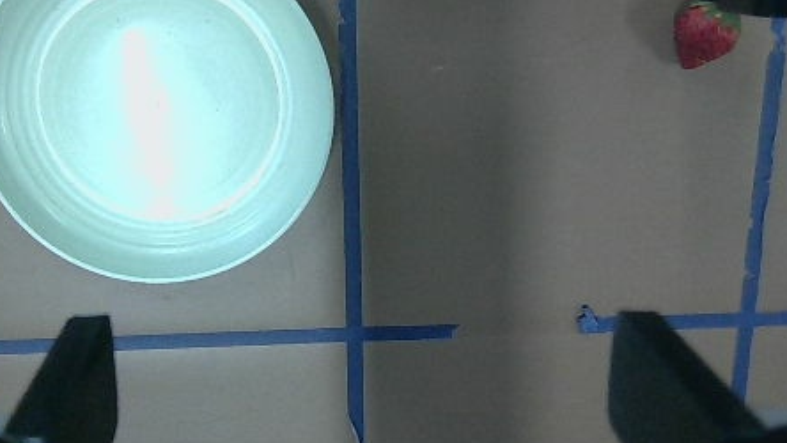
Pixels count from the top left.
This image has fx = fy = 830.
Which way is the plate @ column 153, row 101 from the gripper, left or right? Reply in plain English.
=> In the photo, the plate @ column 153, row 101 is found to the left of the gripper.
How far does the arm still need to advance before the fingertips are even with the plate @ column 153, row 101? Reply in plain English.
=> To be level with the plate @ column 153, row 101, the gripper must still advance 31 cm.
